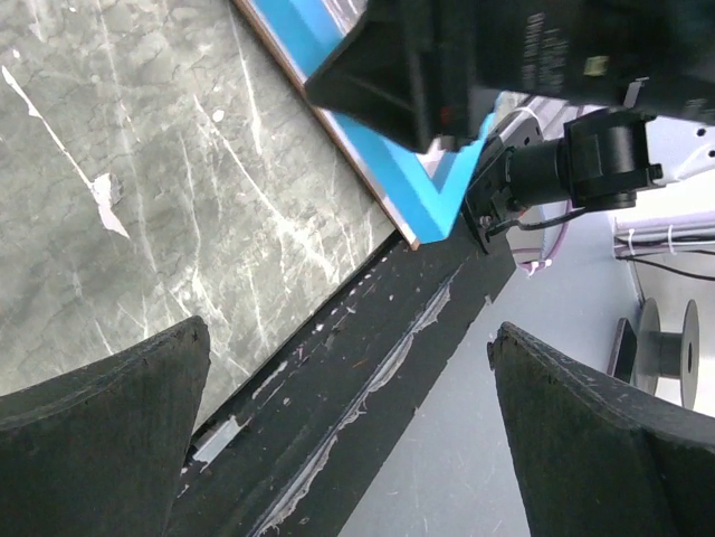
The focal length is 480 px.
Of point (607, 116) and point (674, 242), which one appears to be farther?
point (674, 242)

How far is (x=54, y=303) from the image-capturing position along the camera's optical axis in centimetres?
21.8

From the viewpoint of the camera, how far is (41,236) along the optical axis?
0.22 m

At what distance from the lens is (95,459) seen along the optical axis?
8.8 centimetres

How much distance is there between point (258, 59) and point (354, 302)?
17.2 centimetres

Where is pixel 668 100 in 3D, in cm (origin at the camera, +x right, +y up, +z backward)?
(10.4, 5.6, -15.7)

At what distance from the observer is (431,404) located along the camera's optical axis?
396 mm

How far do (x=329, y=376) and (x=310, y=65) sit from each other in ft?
0.63

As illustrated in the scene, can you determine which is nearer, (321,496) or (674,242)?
(321,496)

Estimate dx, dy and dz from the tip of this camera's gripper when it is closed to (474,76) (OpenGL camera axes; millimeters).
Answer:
(46, 91, -33)

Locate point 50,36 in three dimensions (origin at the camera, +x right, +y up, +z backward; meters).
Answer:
(-0.141, 0.107, -0.225)

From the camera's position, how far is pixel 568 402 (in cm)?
9.1

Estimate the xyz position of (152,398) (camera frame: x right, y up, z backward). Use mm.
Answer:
(-46, -29, -109)

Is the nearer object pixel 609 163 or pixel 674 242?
pixel 609 163

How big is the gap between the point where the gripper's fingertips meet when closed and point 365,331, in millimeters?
206

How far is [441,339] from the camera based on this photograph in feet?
1.35

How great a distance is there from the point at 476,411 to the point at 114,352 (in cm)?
32.1

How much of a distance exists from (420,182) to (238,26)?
0.15m

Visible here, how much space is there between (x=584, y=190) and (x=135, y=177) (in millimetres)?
366

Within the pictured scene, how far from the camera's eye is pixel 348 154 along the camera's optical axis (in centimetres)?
35.1

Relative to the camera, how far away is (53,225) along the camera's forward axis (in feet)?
0.72

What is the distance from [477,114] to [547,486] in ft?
0.47

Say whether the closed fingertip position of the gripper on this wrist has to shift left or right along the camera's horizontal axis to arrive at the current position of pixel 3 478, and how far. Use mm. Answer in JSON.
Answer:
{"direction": "left", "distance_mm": 47}

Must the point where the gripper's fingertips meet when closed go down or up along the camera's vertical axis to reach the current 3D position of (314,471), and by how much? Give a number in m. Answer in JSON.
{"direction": "down", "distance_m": 0.111}

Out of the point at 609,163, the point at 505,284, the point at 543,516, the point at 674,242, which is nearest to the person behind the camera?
the point at 543,516

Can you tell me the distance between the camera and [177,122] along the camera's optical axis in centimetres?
26.4

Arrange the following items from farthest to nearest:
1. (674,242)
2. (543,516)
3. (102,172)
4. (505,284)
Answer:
(674,242)
(505,284)
(102,172)
(543,516)
